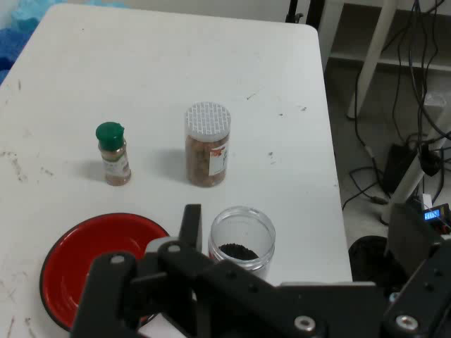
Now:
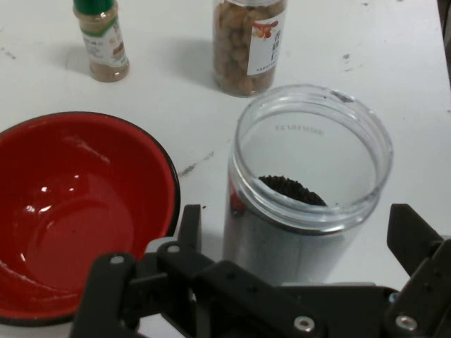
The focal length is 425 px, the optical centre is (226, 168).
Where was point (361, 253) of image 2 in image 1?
[286, 280]
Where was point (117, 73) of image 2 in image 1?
[124, 179]
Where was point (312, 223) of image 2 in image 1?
[246, 266]
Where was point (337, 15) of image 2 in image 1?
[263, 125]
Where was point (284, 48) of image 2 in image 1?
[230, 151]
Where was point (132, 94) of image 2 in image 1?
[135, 192]
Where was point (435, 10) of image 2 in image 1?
[325, 116]
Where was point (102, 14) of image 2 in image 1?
[118, 150]
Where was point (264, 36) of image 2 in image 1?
[217, 155]
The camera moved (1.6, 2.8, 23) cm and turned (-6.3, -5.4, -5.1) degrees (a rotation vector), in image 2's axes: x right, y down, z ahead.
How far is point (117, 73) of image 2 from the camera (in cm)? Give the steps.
Same point in image 1: (124, 179)
Lens distortion: small
Corrected for the turn = (124, 179) rotated by (6.3, 5.4, 5.1) degrees = (167, 125)
Shift in y = 125 - 73 = 52 px
Pixels from centre = 125 - 168 = -43 px
Depth = (focal length · move down - pixels from centre · move ahead) / shift = (425 · 2.8 - (-43) · 23) / 52 = (1190 - (-989)) / 52 = 2179 / 52 = 41.9 cm
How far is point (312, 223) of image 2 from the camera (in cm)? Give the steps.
Same point in image 1: (246, 266)
Lens distortion: small
Corrected for the turn = (246, 266) rotated by (6.3, 5.4, 5.1) degrees = (279, 222)
Shift in x = 279 - 312 = -33 px
Pixels from centre = 279 - 226 = 53 px
Depth = (focal length · move right - pixels from centre · move ahead) / shift = (425 · 1.6 - 53 · 23) / (-33) = (680 - 1219) / (-33) = -539 / (-33) = 16.3 cm
